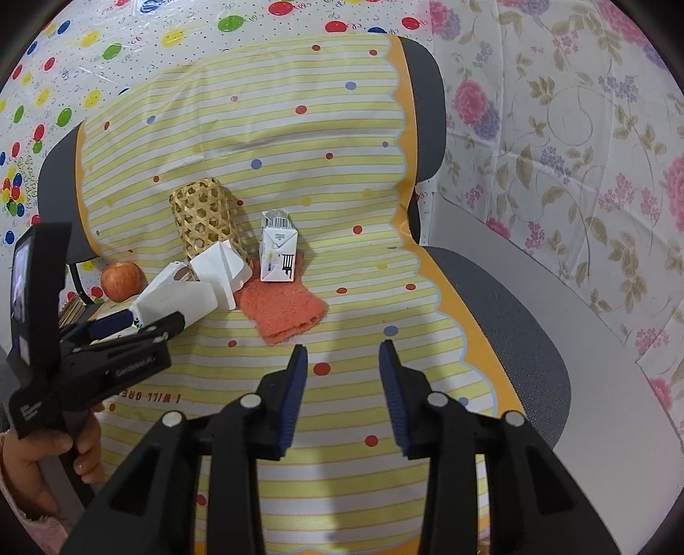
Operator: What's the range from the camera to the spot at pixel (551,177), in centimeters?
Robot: 31.8 cm.
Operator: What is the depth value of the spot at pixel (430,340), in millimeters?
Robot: 236 mm.
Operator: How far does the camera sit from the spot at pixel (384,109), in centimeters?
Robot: 29.5 cm.
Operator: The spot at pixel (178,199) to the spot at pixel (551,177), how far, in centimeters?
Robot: 56.4 cm.
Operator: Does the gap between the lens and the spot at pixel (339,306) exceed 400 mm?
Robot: No.
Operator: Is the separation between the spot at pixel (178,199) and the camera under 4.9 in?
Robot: No.
